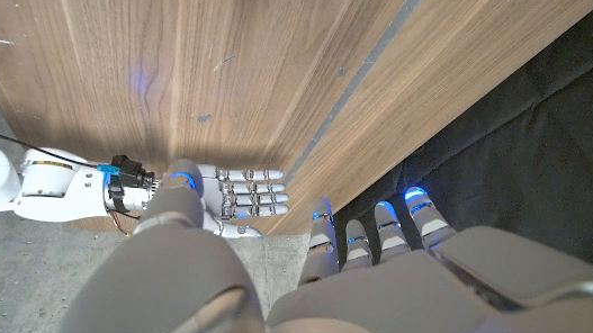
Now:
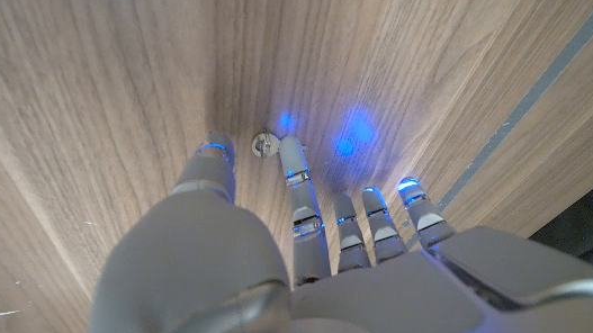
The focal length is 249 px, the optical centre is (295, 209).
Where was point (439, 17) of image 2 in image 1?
out of view
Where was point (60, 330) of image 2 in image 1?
[46, 84]
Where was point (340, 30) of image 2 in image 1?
out of view
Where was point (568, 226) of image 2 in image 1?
[462, 126]
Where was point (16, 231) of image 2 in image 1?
out of view
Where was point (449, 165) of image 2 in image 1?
[375, 16]
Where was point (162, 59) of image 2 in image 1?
out of view
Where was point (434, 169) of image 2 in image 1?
[364, 15]
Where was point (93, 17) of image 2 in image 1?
out of view
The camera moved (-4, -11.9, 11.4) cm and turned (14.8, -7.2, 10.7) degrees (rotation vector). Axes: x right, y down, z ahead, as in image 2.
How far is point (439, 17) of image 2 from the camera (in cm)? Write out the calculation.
Match in image 1: out of view, so can't triangulate
Depth by eye: about 14.4 cm
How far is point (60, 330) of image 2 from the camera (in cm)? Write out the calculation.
Match in image 1: (46, 84)
Lens distortion: small, but non-square pixels can throw off triangulation
Depth by eye: about 26.9 cm
